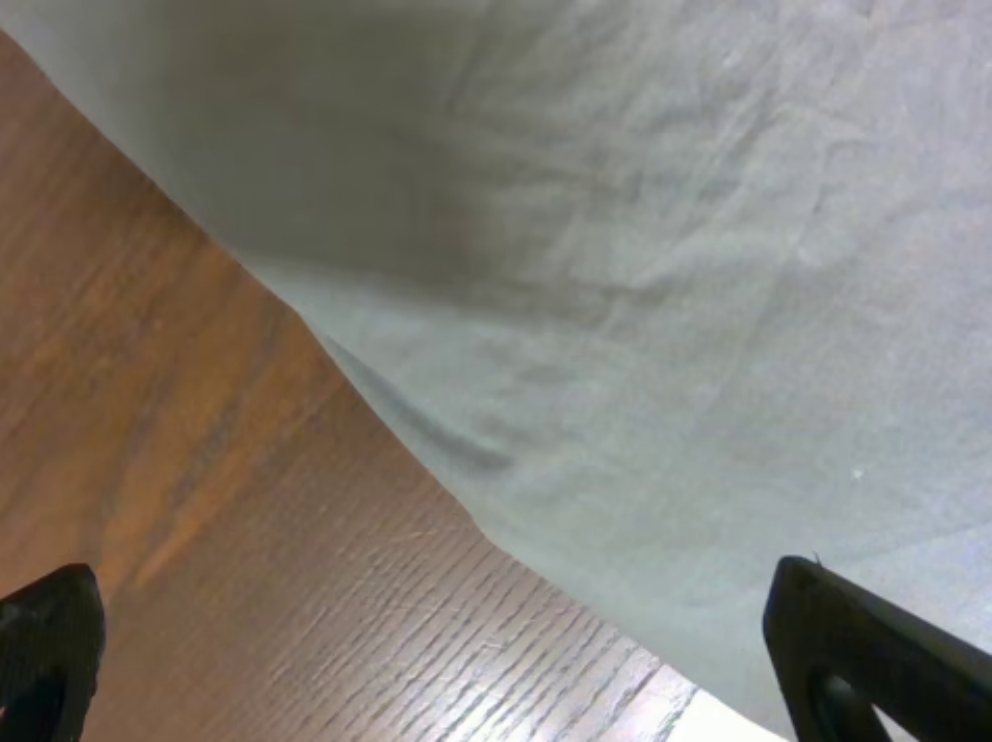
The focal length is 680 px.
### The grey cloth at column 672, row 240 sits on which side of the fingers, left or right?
right

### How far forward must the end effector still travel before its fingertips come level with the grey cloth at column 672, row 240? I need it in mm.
112 millimeters

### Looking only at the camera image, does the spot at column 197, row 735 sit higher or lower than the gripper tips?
lower

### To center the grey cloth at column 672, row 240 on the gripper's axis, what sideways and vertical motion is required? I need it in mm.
66 millimeters to the right and 27 millimeters up

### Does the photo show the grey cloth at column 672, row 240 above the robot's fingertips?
yes

